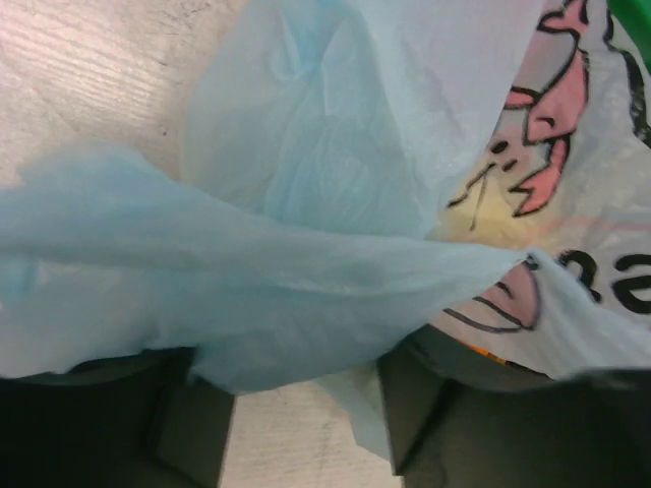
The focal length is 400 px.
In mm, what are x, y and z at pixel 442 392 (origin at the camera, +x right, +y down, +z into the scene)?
(20, 24, 66)

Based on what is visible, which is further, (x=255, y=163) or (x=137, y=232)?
(x=255, y=163)

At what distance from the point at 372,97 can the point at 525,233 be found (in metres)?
0.107

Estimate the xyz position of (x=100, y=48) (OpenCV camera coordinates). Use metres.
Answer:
(-0.083, -0.074, 0.146)

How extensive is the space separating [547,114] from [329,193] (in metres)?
0.113

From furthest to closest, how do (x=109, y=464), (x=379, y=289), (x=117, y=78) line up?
(x=117, y=78) → (x=379, y=289) → (x=109, y=464)

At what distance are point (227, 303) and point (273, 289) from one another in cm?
1.6

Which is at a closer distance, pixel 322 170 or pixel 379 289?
pixel 379 289

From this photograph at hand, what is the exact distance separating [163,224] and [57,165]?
2.11 inches

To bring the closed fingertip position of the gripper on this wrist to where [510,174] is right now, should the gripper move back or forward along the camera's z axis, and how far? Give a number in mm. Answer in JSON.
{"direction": "forward", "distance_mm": 42}

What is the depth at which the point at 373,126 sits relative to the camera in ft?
0.503

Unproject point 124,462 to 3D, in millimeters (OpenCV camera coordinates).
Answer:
(-33, 36, 66)

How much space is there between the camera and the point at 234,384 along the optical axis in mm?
115

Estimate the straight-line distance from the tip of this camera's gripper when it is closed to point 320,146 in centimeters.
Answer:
5.6

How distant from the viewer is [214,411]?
0.112 meters

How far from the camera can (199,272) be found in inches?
4.79

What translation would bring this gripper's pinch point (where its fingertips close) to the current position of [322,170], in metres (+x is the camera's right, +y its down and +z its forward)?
(0.005, -0.047, 0.002)

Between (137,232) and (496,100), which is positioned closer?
(137,232)

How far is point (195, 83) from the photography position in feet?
0.537

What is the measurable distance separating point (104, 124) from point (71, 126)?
0.036ft

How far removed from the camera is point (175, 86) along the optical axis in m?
0.161

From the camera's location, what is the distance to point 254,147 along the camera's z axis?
161 mm

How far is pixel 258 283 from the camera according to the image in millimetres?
115

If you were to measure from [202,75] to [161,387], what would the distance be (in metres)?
0.133

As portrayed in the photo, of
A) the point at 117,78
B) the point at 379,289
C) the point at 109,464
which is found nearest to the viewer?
the point at 109,464

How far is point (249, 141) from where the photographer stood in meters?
0.162

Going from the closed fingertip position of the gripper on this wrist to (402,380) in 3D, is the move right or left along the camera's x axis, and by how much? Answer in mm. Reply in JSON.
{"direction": "right", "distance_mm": 25}
